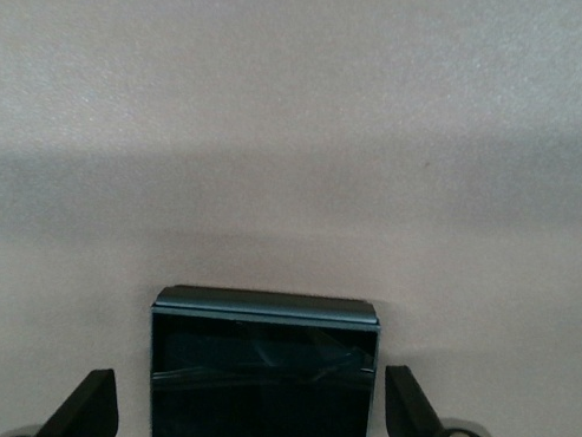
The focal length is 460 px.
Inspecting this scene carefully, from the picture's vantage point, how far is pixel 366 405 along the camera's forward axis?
0.140 metres

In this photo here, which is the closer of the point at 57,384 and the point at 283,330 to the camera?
the point at 283,330

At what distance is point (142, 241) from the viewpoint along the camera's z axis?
0.499 feet

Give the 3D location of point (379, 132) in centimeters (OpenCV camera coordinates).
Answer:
(2.8, -2.7, 14.4)

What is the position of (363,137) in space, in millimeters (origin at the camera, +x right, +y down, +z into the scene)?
(23, -26, 144)

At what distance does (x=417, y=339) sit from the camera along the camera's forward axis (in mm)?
156

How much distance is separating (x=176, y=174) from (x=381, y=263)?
2.89 inches

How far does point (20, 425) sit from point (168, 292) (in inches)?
3.23

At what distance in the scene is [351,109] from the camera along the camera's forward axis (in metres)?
0.143

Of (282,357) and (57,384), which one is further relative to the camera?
(57,384)

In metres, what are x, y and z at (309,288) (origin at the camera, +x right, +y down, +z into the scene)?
(0.006, 0.023, 0.153)

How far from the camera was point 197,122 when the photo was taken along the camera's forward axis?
0.145m

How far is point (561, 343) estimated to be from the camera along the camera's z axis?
0.504ft

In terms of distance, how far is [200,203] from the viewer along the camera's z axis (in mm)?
149

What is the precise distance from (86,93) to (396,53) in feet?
0.324

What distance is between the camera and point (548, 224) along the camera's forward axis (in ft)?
0.482

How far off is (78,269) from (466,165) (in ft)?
0.436

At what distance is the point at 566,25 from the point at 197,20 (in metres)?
0.112

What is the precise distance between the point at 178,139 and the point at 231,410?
87 millimetres

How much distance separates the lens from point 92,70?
0.469ft
